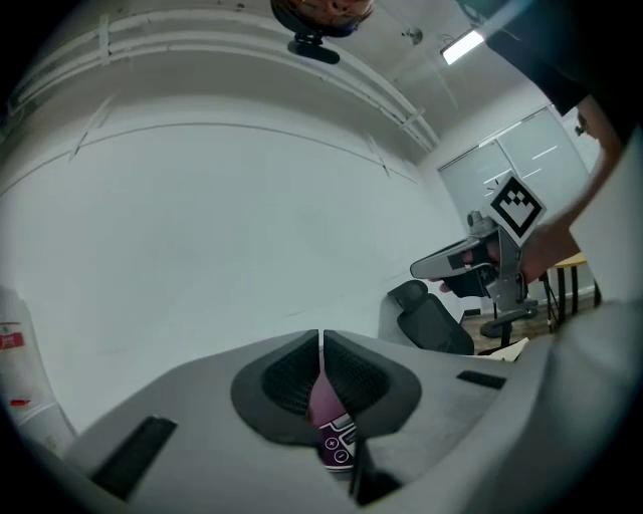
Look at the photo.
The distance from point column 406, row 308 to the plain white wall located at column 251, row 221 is 91.7 cm.
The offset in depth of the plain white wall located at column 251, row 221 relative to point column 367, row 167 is -65.6 cm.
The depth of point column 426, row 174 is 205.9 cm.
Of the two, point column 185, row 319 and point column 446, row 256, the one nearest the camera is point column 446, row 256.
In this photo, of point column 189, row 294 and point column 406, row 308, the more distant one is point column 406, row 308.
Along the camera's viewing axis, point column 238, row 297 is 51.6 cm out.
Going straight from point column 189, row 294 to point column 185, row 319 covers 9.0 cm.
